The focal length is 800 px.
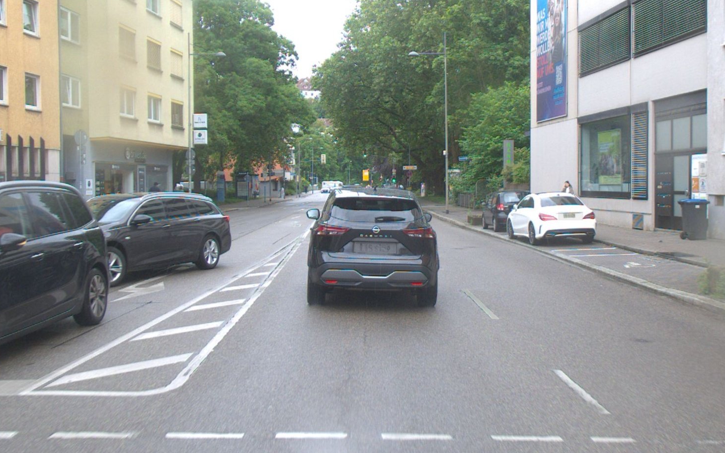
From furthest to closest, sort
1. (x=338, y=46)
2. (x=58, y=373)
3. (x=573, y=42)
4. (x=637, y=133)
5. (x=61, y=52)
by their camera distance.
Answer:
(x=338, y=46) → (x=61, y=52) → (x=573, y=42) → (x=637, y=133) → (x=58, y=373)

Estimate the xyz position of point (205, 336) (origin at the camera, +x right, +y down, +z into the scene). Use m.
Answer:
(-1.84, 1.23, 9.43)

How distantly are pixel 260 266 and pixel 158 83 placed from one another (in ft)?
99.7

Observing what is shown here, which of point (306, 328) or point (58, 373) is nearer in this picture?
point (58, 373)

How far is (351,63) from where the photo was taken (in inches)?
2754

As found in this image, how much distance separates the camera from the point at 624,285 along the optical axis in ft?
47.3

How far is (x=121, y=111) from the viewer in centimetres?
4009

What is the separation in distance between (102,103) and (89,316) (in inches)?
1228

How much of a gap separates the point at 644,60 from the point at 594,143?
6762 mm

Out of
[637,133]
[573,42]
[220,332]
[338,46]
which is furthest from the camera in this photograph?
[338,46]

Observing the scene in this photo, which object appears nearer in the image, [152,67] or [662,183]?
[662,183]

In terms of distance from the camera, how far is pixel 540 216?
2214cm

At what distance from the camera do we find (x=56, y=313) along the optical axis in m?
8.25

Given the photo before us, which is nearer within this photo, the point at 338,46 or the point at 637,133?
the point at 637,133

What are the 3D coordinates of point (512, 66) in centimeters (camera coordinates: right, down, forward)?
(1031, -1048, 5422)

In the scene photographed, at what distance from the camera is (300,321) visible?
34.5 feet

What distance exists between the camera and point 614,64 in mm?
28250

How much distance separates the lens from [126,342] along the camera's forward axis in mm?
9234

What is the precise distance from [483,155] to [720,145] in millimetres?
27817

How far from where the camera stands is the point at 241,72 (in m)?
70.4

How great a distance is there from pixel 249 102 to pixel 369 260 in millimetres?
52386

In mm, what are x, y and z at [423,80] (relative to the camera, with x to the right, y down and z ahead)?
(5378, -12185, 69391)

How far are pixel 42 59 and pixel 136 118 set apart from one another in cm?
791
